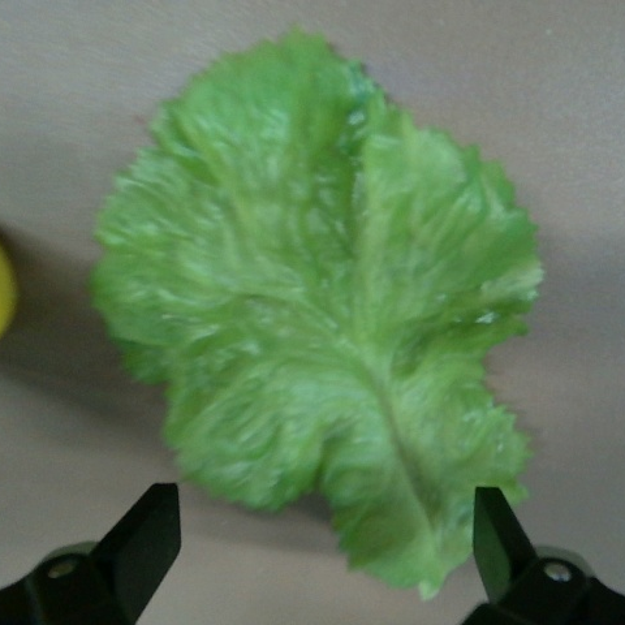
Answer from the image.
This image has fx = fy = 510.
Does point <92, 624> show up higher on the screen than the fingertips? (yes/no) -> No.
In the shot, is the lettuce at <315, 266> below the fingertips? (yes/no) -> No.
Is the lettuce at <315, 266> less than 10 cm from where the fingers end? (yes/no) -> Yes.
